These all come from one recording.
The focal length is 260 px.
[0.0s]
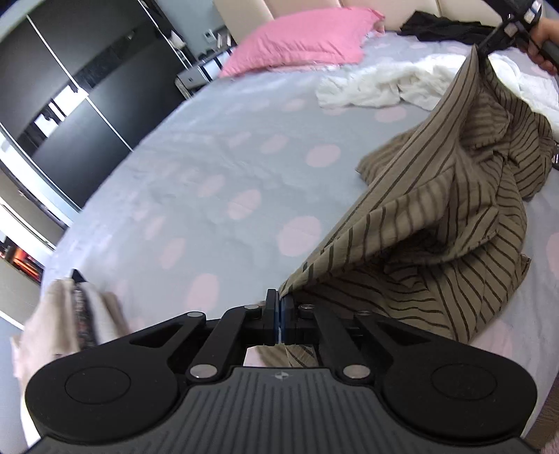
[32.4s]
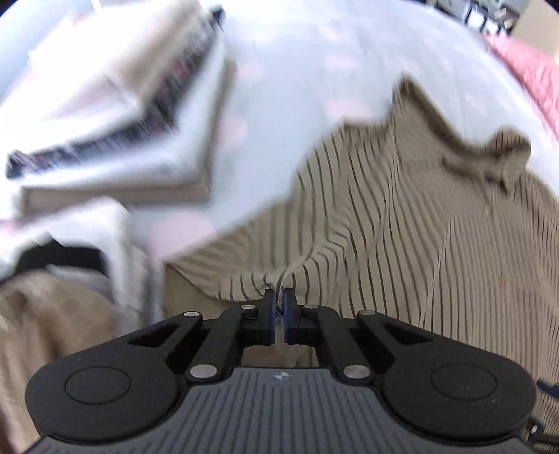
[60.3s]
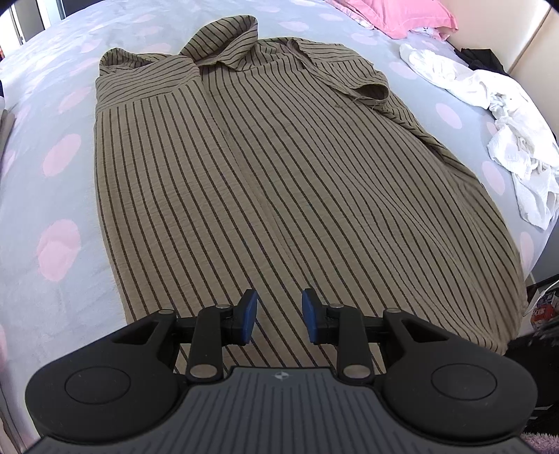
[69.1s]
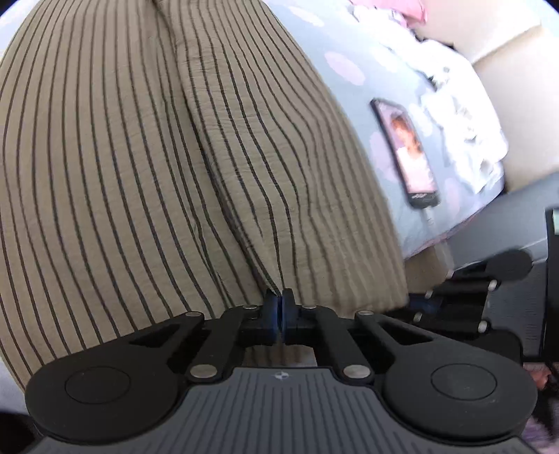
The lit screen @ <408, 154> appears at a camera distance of twenty-nine centimetres.
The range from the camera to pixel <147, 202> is thirteen centimetres.
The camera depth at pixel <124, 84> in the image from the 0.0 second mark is one hundred seventy centimetres.
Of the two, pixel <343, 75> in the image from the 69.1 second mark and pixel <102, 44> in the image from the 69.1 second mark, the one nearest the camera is pixel <102, 44> in the image from the 69.1 second mark.
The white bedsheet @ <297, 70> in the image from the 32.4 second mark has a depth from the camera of thirty-seven centimetres.
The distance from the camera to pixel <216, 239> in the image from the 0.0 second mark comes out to forty-six centimetres.
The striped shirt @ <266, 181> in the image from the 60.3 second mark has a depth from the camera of twenty-five centimetres.
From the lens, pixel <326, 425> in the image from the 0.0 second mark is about four centimetres away.
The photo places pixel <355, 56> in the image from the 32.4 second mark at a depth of forty-one centimetres.
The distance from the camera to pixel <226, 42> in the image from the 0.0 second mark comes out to one hundred fifty-five centimetres.
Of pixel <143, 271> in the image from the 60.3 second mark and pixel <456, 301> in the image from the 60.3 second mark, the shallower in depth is pixel <143, 271> in the image from the 60.3 second mark.
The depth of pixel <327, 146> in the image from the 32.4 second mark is twenty-eight centimetres.
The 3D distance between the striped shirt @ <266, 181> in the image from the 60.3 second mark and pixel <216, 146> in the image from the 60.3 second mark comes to seven centimetres.
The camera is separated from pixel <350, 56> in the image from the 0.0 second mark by seventy-three centimetres.
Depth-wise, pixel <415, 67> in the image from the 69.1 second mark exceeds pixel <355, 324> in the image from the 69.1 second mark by thirty-seven centimetres.
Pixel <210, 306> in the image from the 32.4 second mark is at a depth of twenty-one centimetres.
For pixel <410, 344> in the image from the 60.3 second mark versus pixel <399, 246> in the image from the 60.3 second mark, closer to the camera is pixel <410, 344> in the image from the 60.3 second mark.
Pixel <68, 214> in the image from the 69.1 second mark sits eleven centimetres from the camera.
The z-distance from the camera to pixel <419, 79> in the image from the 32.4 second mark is forty-one centimetres.
